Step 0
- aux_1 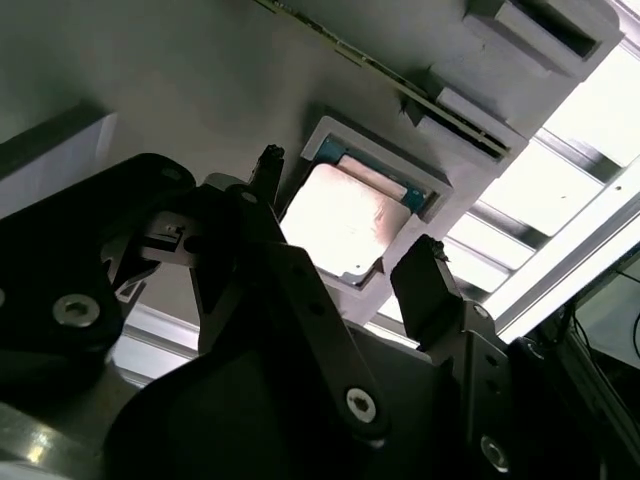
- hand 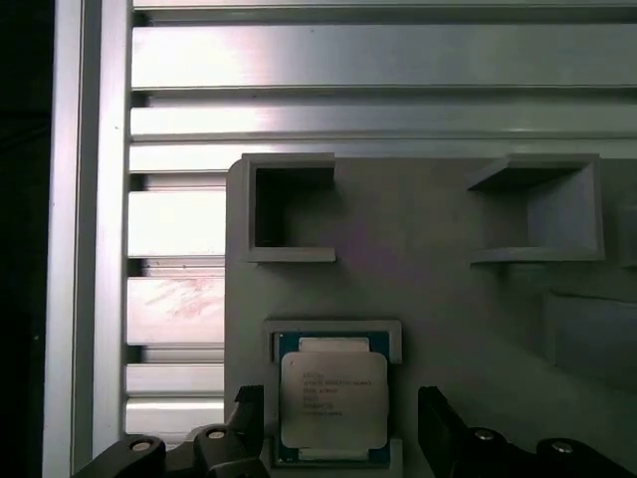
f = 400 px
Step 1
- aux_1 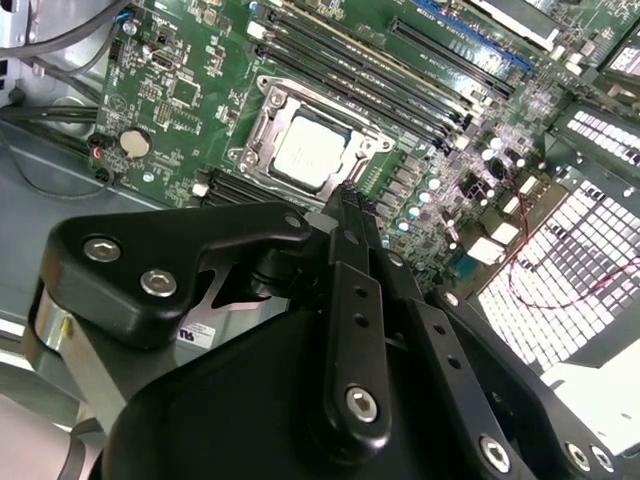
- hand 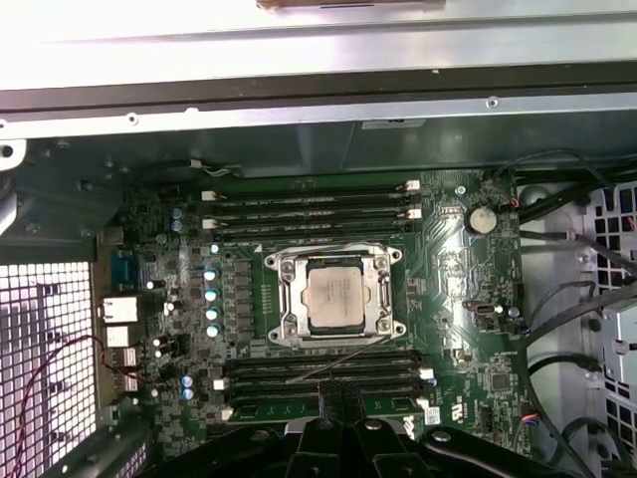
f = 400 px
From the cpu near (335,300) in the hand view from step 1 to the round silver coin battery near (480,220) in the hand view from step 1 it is 0.123 m.
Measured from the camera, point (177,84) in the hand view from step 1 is 0.149 m away.
